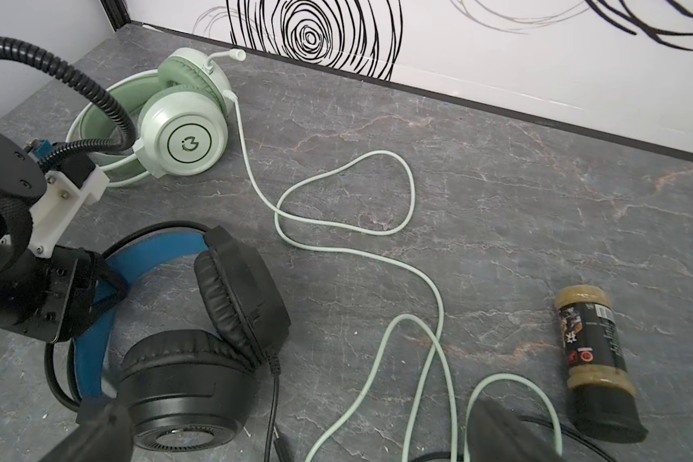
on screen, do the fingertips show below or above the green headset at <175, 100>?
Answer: below
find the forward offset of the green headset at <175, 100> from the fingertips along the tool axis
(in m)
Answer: 0.347 m
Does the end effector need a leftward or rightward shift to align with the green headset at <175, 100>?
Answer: left
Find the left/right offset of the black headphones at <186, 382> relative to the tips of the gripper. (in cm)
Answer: left: 6.5 cm
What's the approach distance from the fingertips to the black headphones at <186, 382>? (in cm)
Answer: 8.9 cm
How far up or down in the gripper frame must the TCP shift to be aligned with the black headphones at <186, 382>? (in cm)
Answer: down: 9.4 cm
